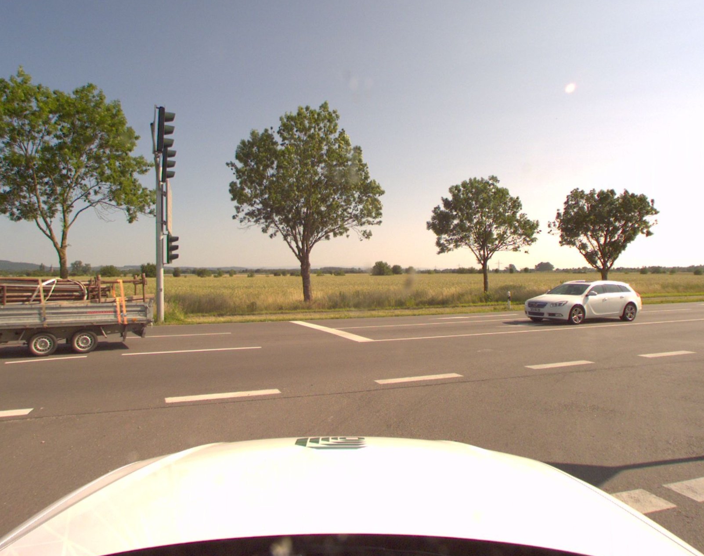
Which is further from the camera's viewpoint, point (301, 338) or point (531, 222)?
point (531, 222)

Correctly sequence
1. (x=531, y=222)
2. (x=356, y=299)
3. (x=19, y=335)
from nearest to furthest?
(x=19, y=335) < (x=356, y=299) < (x=531, y=222)

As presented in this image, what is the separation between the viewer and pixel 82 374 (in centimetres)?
677

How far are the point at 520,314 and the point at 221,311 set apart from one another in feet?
53.4

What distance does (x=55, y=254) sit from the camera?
21.9m

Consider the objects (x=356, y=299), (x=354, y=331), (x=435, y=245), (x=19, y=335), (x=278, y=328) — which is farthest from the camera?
(x=435, y=245)

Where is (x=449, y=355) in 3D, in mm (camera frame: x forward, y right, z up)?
(8839, 1942, -1550)

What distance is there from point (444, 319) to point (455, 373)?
34.0 ft

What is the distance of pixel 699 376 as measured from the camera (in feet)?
23.2

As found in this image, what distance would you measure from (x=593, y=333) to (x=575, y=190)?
30.4 m

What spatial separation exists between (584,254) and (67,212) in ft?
133

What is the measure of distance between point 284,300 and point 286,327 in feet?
41.8

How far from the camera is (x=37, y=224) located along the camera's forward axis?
22.1 meters

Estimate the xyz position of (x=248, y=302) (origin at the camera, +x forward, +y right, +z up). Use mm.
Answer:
(27337, -6824, -1557)

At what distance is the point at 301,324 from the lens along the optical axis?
1592 centimetres

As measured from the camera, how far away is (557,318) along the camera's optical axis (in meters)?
15.3

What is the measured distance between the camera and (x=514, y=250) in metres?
35.0

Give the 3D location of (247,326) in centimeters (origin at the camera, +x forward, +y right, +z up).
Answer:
(1508, -381, -172)

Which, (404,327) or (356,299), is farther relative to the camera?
(356,299)

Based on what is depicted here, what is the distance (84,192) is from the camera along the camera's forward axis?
21.5 metres

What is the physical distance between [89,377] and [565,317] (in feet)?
46.8

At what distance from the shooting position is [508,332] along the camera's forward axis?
12734mm

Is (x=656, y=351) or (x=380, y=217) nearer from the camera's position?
(x=656, y=351)
